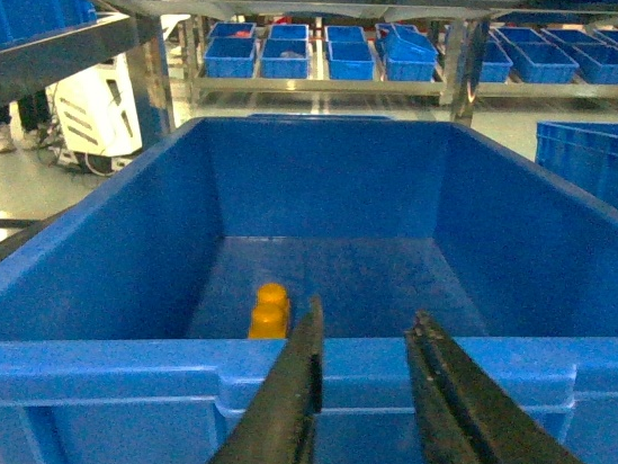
Operator: Side offset from my fingertips to the glossy orange-yellow plastic brick seen at (271, 310)? Give it in cm.
Robot: 5.1 centimetres to the left
Operator: Side offset from my fingertips to the large deep blue plastic crate seen at (87, 356)? Give it in cm.
Robot: 8.7 centimetres to the left
Operator: Report the large deep blue plastic crate seen at (87, 356)'s offset above or below the gripper's aim line in the gripper's own frame. Give it in cm.
Robot: 4.3 centimetres down
